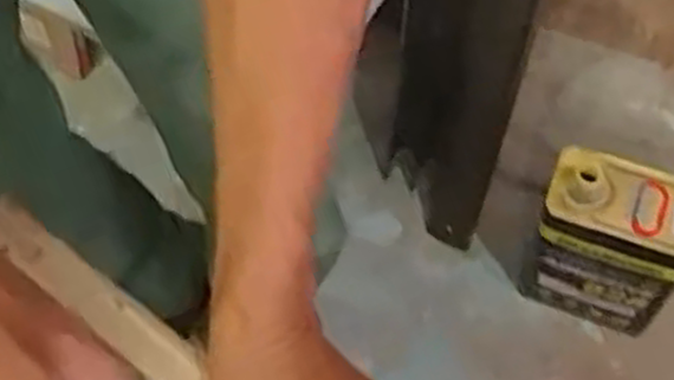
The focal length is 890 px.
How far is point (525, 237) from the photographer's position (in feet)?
4.305

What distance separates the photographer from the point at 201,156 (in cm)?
62.3

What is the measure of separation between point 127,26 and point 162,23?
3.5 cm

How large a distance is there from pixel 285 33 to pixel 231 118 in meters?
0.038

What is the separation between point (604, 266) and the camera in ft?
3.260

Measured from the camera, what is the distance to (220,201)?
1.103 feet

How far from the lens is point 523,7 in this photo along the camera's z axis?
34.99 inches

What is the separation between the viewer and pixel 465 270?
119.8 centimetres

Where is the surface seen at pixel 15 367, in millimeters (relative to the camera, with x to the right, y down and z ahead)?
(-104, 57, 315)

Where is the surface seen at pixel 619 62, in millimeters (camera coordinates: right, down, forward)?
(355, -160, 1081)

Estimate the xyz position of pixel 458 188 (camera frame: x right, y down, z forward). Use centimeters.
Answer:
(15.7, -0.2, 113.6)

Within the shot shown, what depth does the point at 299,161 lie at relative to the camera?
0.319 m

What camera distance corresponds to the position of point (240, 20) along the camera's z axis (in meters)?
0.302

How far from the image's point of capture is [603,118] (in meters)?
1.132

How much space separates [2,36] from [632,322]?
0.793m
